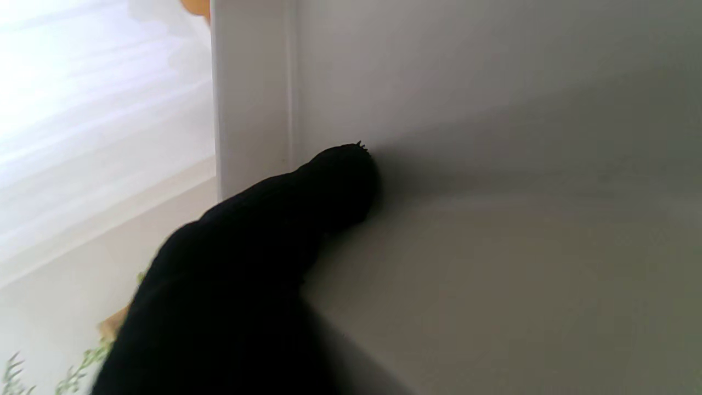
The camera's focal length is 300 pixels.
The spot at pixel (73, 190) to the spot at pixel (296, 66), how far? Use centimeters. About 23.8 cm apart.
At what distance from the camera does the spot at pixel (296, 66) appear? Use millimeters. It's 153 mm away.
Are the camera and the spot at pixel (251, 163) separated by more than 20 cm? no
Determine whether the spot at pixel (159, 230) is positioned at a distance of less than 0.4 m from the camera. yes
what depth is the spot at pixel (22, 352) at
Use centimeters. Looks like 23.4 cm.
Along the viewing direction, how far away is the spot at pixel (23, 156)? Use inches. The depth is 9.5 in.
